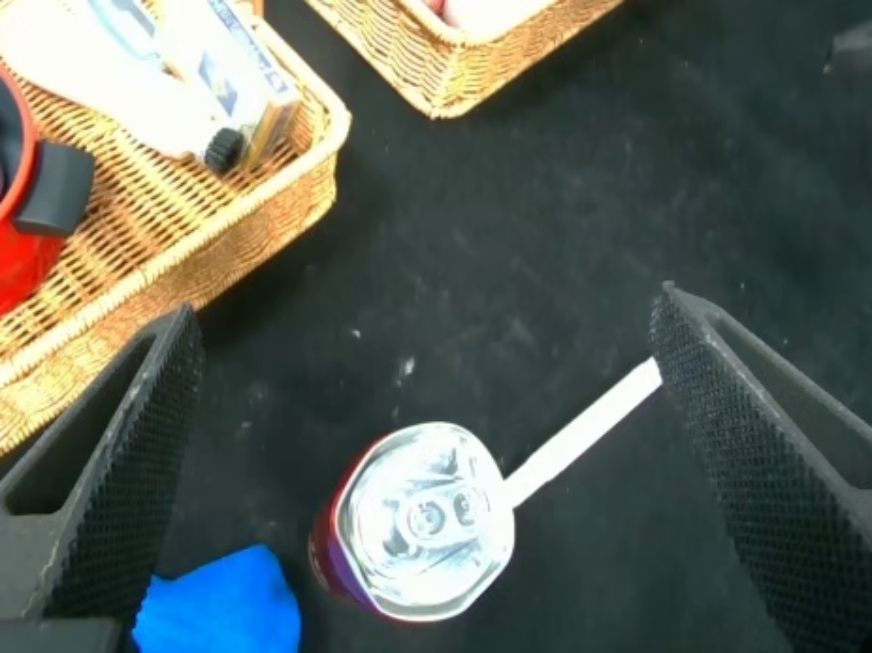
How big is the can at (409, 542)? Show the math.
Actual size ≈ 5.8 cm
Opposite edges: (367, 605), (480, 440)
Size in the image = sqrt((480 - 367)^2 + (605 - 440)^2) = 200 px
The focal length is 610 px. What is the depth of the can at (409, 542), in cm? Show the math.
Distance from the camera = focal length * actual size / size in the image = 610 * 5.8 / 200 = 17.7 cm
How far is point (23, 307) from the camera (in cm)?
31.6
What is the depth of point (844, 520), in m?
0.07
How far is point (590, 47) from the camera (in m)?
0.46
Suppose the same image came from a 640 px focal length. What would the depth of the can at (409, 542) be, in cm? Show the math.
Distance from the camera = focal length * actual size / size in the image = 640 * 5.8 / 200 = 18.6 cm
